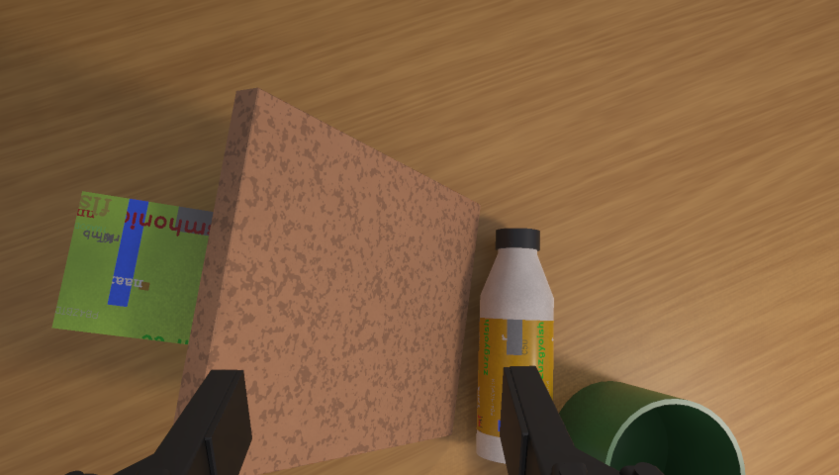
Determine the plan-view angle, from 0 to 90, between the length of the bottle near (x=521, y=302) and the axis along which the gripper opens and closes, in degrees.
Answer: 87
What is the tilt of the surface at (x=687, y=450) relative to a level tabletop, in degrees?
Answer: 90
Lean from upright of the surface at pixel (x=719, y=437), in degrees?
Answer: 0
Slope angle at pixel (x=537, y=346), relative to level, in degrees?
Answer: 15
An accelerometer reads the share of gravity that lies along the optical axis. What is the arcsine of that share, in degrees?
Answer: 78
